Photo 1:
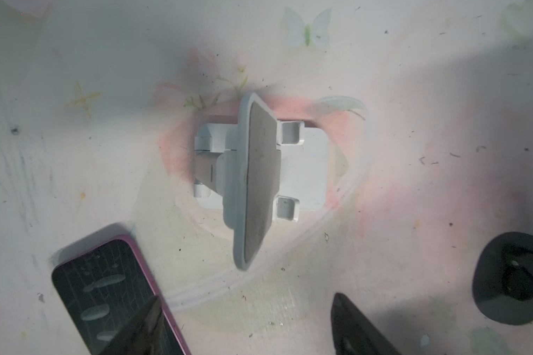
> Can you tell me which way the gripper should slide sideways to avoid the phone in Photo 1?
Right
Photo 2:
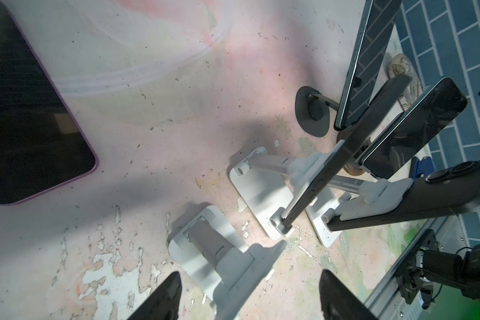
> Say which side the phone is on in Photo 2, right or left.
Right
